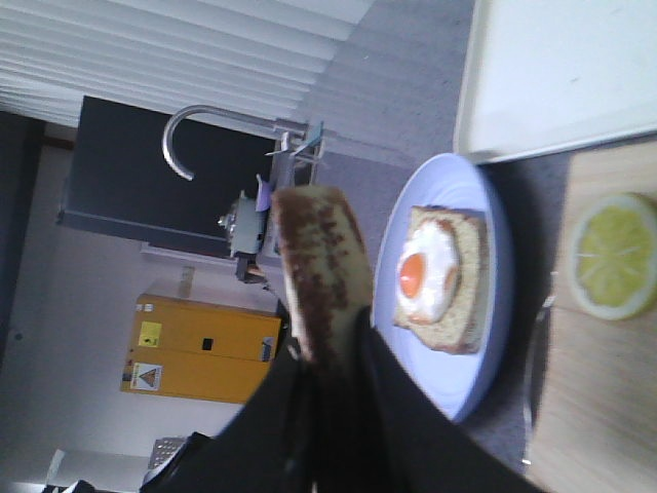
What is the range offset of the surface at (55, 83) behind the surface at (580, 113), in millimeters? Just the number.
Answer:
1691
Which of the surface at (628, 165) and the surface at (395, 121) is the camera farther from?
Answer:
surface at (395, 121)
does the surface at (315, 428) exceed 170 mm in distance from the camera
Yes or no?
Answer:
No.
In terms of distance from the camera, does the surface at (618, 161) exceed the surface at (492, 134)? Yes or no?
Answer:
No.
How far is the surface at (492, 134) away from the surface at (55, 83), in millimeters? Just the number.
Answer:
2050
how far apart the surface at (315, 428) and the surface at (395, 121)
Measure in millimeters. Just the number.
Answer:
596
